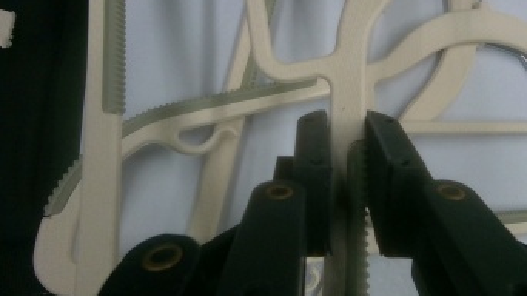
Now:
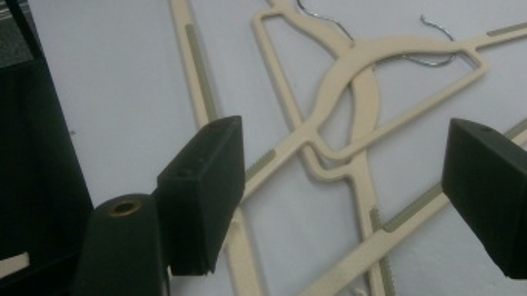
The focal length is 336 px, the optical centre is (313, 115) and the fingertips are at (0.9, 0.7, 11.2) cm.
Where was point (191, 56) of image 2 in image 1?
out of view
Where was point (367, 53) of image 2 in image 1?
[484, 26]
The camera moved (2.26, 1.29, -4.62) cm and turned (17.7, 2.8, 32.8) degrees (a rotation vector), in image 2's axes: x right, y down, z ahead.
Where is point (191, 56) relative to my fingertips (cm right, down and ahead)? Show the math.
Match in image 1: out of view, so can't triangulate
Depth by eye ≈ 25.0 cm
Right of the camera = (x - centre x) × depth / focal length = (191 - 313) × 25.0 / 336 = -9.1 cm
Down from the camera = (y - centre y) × depth / focal length = (56 - 115) × 25.0 / 336 = -4.4 cm
From the fingertips = (right, down, depth) - fingertips = (-9.1, -4.4, 25.0) - (0.9, 0.7, 11.2) = (-10.0, -5.1, 13.8) cm
Between the fingers? no
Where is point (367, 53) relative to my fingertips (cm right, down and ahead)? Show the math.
Match in image 1: (484, 26)
Lens distortion: small
With the camera's turn undone = (484, 26) rotated by (-17.7, -2.8, -32.8) degrees = (413, 60)
Disparity in x = 413 - 367 = 46 px
Pixels from centre = 413 - 313 = 100 px
Depth = (focal length × move right - pixels from centre × move ahead) / disparity = (336 × 2.26 - 100 × (-4.62)) / 46 = (759.36 - (-462)) / 46 = 1221.36 / 46 = 26.6 cm
Right of the camera = (x - centre x) × depth / focal length = (367 - 313) × 26.6 / 336 = 4.3 cm
Down from the camera = (y - centre y) × depth / focal length = (53 - 115) × 26.6 / 336 = -4.9 cm
From the fingertips = (right, down, depth) - fingertips = (4.3, -4.9, 26.6) - (0.9, 0.7, 11.2) = (3.4, -5.6, 15.4) cm
Between the fingers? no
